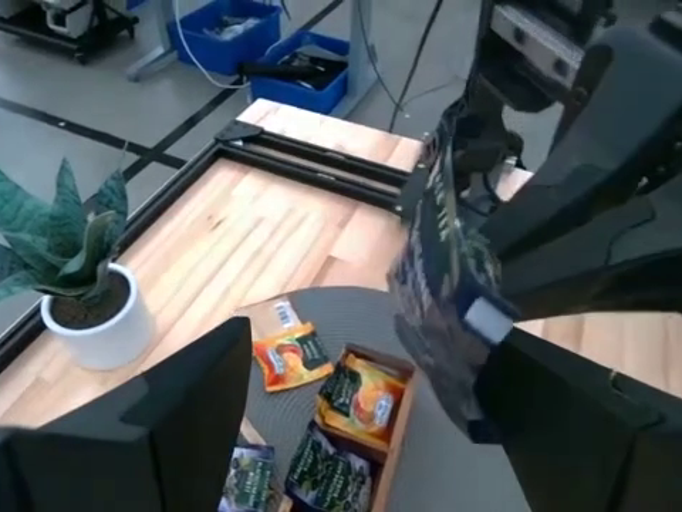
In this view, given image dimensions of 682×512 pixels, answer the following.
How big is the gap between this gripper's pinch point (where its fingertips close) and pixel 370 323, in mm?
438

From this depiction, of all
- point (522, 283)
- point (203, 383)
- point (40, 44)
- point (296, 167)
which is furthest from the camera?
point (40, 44)

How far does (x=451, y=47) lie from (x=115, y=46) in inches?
83.13

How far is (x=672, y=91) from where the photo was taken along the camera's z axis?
106 mm

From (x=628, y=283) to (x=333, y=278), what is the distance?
18.86 inches

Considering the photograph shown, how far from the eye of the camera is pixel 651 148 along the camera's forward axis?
112mm

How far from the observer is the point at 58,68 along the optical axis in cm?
260.6

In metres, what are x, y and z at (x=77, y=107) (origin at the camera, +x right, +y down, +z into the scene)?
(-1.389, -0.783, 2.362)

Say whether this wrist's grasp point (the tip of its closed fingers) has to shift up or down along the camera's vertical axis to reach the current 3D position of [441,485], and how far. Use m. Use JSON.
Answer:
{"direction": "down", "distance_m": 0.194}

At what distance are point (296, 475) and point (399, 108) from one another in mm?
2308

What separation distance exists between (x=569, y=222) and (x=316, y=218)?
1.824ft

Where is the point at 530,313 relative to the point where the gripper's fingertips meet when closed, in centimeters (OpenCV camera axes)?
(4.1, -0.6, 0.6)

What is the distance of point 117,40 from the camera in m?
2.858

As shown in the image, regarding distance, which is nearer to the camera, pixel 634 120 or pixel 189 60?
pixel 634 120

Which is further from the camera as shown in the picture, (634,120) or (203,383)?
(634,120)

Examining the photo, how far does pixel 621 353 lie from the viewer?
53.6cm

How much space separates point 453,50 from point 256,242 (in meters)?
2.752

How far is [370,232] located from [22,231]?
409 mm

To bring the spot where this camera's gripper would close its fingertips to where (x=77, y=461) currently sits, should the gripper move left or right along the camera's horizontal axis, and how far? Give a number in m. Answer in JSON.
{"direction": "left", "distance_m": 0.031}

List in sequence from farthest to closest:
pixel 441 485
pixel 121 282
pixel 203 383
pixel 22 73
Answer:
1. pixel 22 73
2. pixel 121 282
3. pixel 441 485
4. pixel 203 383

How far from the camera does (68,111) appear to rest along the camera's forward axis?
7.642ft

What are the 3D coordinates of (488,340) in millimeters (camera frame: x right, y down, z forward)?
(28, 16, 89)

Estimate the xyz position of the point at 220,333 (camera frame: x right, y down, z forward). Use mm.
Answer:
(-24, 16, 93)

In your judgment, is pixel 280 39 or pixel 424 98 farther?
pixel 280 39

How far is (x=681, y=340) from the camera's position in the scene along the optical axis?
1.808 ft

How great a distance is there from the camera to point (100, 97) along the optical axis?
243.4cm

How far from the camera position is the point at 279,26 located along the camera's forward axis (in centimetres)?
272.7
